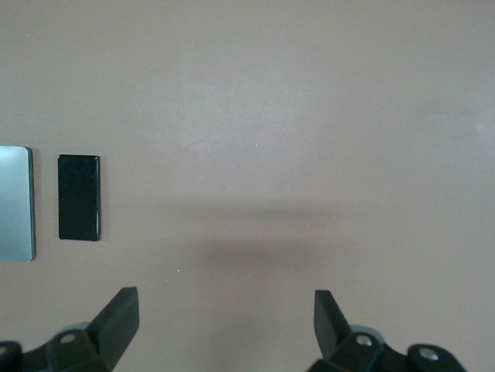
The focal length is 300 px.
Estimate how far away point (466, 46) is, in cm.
53.1
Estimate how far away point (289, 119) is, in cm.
54.0
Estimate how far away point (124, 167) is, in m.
0.543
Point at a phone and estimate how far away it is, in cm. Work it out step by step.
Location: (78, 170)
Opposite edges: (79, 155), (79, 239)
Apparent span = 239 - 155 = 84 px
Real span ≈ 15.5 cm
Depth = focal length × real span / apparent span = 300 × 15.5 / 84 = 55.4 cm
